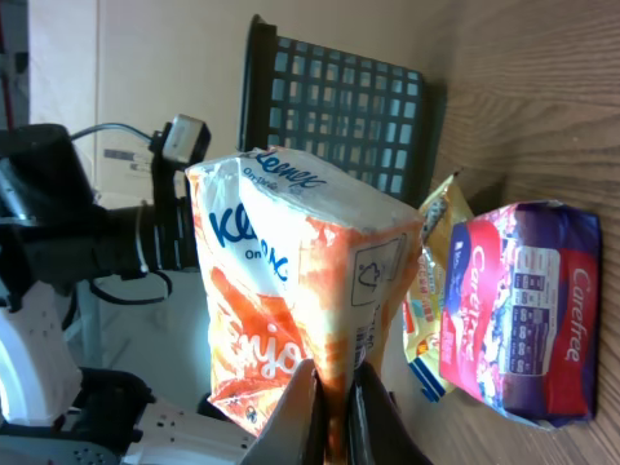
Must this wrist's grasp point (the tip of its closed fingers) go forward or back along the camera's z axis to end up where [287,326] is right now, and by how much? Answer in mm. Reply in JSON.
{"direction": "forward", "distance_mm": 25}

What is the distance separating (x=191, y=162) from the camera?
13.99 inches

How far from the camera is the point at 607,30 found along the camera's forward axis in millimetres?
257

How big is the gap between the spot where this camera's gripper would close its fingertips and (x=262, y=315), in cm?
3.6

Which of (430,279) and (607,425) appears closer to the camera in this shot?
(607,425)

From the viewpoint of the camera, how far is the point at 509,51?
0.398 meters

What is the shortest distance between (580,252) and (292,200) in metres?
0.220

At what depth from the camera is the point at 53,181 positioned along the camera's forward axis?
1.010 feet

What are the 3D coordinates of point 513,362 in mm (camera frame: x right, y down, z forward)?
(117, 74, 233)

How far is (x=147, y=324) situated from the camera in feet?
11.341

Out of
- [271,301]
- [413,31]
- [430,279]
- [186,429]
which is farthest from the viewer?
[413,31]

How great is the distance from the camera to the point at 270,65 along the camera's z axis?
20.99 inches

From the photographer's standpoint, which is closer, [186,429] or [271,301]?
[271,301]

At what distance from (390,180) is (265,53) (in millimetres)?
241

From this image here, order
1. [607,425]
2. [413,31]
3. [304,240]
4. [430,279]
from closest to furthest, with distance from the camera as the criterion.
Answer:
[304,240], [607,425], [430,279], [413,31]

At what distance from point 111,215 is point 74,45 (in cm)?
74.7

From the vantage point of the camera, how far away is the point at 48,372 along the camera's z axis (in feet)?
1.424

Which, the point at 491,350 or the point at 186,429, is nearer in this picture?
the point at 491,350

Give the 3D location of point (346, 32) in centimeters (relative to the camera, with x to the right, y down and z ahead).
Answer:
(8.1, -43.4, 90.3)

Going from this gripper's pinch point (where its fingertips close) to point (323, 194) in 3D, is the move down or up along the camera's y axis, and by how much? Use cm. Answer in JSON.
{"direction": "up", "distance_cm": 4.3}

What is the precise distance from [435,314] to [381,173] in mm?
266

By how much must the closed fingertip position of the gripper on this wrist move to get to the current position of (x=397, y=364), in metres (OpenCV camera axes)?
(0.134, 0.176, 0.565)

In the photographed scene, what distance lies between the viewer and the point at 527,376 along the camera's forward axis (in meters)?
0.230

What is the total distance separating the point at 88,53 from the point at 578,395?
1027 millimetres

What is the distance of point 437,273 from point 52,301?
0.366 meters

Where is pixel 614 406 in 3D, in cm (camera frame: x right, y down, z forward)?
(16.5, 9.4, 21.5)

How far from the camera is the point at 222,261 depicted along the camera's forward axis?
4.96 inches
